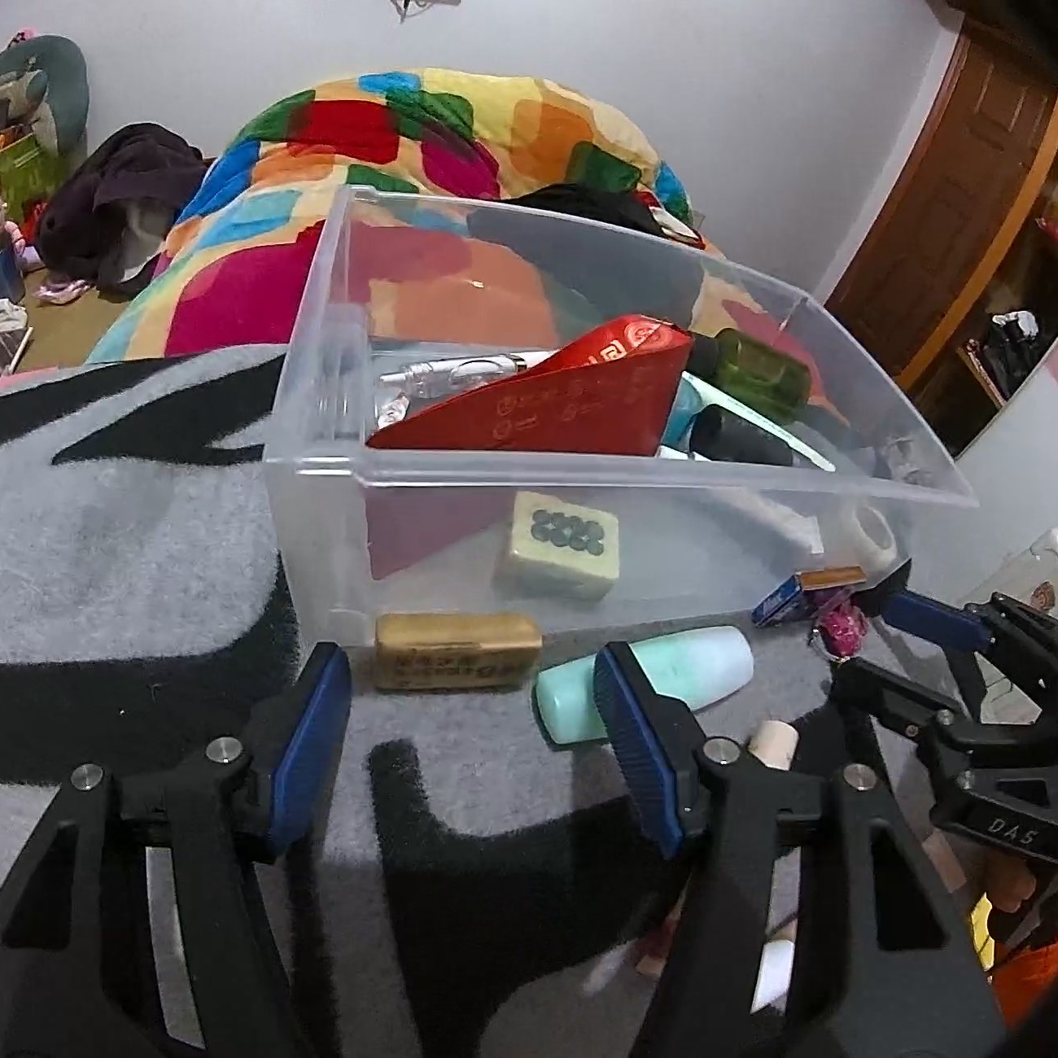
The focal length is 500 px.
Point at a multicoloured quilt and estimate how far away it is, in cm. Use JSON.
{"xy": [408, 139], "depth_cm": 54.3}
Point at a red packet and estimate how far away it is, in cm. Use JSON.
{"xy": [554, 400], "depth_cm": 13.5}
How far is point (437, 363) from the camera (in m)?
0.18
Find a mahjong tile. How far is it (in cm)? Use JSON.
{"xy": [558, 546], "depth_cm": 10.2}
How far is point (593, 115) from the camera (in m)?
0.61
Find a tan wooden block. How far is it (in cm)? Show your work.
Pixel: (458, 652)
Edges: (373, 652), (540, 652)
Size in the image = 540 - 373 = 167 px
Actual size ≈ 4.0 cm
Depth = focal length * actual size / size in the image = 500 * 4.0 / 167 = 12.0 cm
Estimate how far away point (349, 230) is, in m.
0.17
